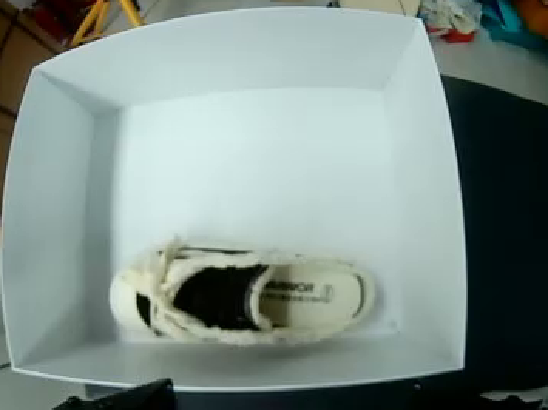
Of the surface at (317, 173) and the surface at (534, 80), the more remote from the camera is the surface at (534, 80).
The distance from the camera to the surface at (388, 22) is 24.6 centimeters.
The z-distance from the camera to the surface at (229, 199) is 35.1 centimeters.
In this image, the depth of the surface at (210, 211) is roughly 35.0 centimeters.
The depth of the surface at (253, 97) is 37.4 centimeters.
The surface at (77, 36) appears at a camera distance of 106.2 centimeters.
The surface at (253, 97) and the surface at (534, 80) are 170.3 centimeters apart.
The straight-line distance between the surface at (229, 199) and the surface at (317, 173) is 9.9 centimeters.
